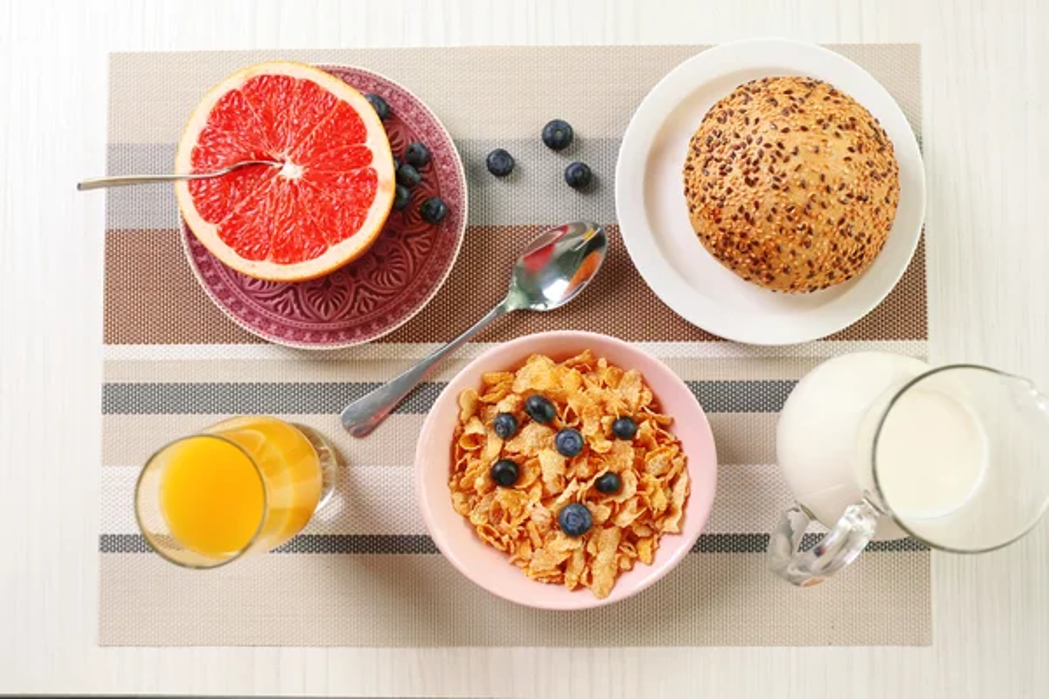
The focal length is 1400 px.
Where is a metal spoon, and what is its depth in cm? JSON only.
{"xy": [528, 292], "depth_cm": 76.4}
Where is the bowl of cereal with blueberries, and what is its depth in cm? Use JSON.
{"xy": [565, 469], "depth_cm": 72.8}
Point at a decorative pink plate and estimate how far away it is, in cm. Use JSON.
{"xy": [371, 273], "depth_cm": 76.1}
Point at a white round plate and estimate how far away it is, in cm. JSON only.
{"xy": [668, 207], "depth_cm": 76.8}
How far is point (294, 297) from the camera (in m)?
0.762
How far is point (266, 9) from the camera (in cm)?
78.5
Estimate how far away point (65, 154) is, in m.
0.790
